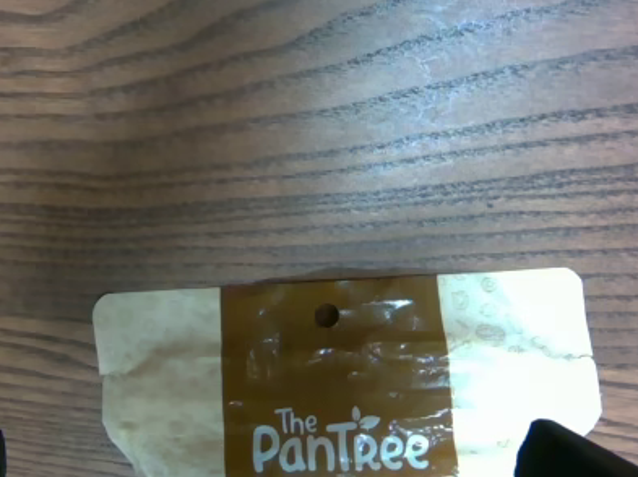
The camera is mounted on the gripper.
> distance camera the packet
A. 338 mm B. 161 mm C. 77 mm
B. 161 mm
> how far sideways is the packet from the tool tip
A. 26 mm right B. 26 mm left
A. 26 mm right
